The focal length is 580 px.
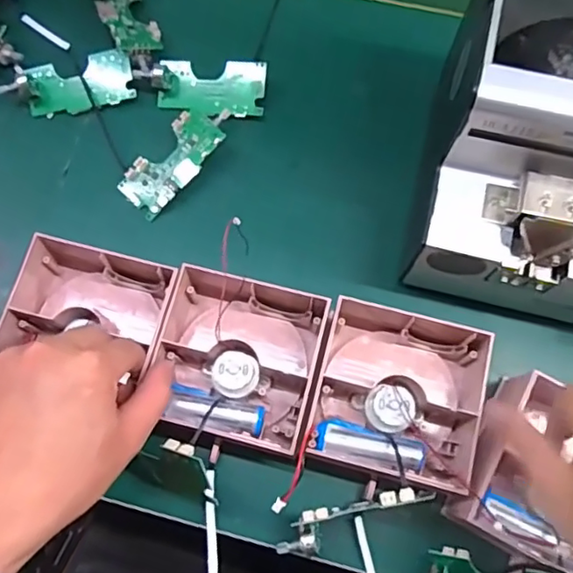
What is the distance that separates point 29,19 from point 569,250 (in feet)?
1.47

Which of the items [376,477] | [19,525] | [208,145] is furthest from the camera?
[208,145]

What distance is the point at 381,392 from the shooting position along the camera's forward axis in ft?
1.19

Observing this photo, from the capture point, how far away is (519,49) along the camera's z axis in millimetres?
373

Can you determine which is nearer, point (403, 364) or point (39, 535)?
point (39, 535)

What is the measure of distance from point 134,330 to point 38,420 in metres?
0.14

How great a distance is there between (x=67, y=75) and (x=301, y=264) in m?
0.24

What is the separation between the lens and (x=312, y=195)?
0.48 metres

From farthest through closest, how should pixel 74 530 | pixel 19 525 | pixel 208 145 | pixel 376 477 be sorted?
pixel 208 145
pixel 376 477
pixel 74 530
pixel 19 525

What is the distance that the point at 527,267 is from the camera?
352mm

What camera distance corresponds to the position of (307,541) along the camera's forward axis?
13.73 inches

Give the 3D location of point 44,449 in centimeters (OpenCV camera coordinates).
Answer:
(-11.6, 7.8, 27.2)

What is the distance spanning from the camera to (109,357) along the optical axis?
0.995ft

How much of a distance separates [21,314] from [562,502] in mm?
325

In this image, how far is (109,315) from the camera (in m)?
0.40

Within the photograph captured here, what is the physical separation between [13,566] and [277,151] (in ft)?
1.09

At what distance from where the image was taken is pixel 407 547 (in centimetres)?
37.5

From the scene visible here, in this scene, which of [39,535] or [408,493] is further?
[408,493]

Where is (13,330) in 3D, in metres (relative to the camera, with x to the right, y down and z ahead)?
(-0.179, 0.029, 0.372)

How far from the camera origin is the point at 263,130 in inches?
18.02

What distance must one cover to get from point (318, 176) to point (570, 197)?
0.656 feet

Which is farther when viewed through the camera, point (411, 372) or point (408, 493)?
point (411, 372)

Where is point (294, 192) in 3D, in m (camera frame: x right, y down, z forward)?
(0.006, -0.076, 0.475)
